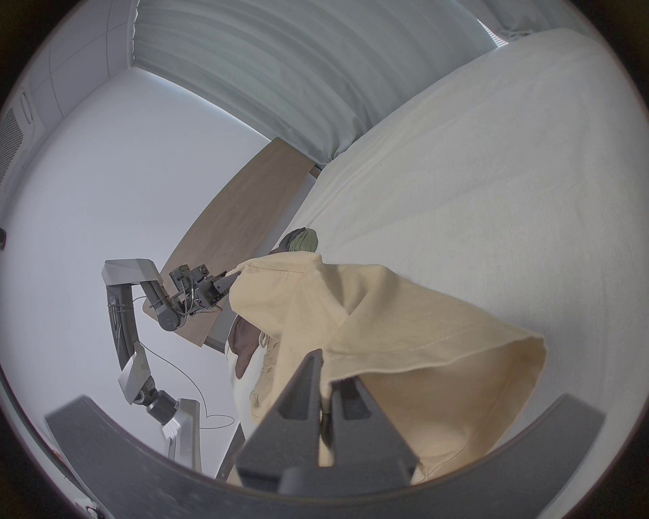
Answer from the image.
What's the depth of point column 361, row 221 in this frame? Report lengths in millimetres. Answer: Close to 355 mm.
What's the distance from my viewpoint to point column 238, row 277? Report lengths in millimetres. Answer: 336 mm or so.
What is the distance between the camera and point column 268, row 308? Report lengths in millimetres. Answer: Looks like 238 mm.
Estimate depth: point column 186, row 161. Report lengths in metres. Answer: Around 0.908 m.
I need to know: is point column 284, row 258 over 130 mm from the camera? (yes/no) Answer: Yes.
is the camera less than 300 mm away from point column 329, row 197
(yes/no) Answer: No.
